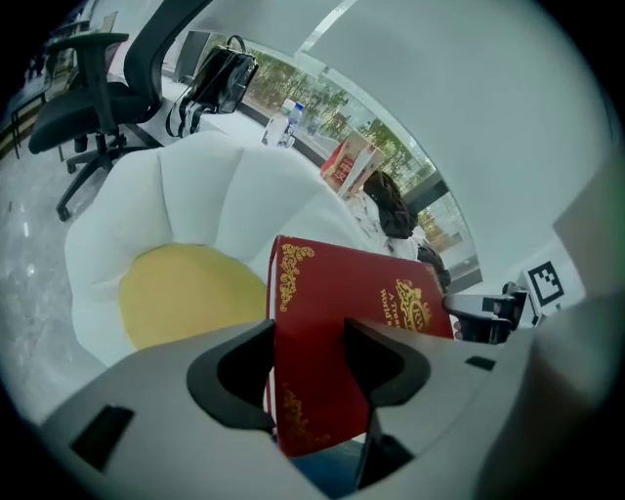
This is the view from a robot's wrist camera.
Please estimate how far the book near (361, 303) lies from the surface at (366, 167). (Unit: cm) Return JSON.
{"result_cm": 60.9}
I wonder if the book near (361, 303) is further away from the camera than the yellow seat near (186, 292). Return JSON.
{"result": false}
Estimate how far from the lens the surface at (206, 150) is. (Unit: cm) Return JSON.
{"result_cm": 30.0}
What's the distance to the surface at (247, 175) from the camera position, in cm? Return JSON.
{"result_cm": 35.4}
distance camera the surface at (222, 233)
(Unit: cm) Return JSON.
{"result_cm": 39.2}
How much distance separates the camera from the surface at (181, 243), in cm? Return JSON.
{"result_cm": 34.6}
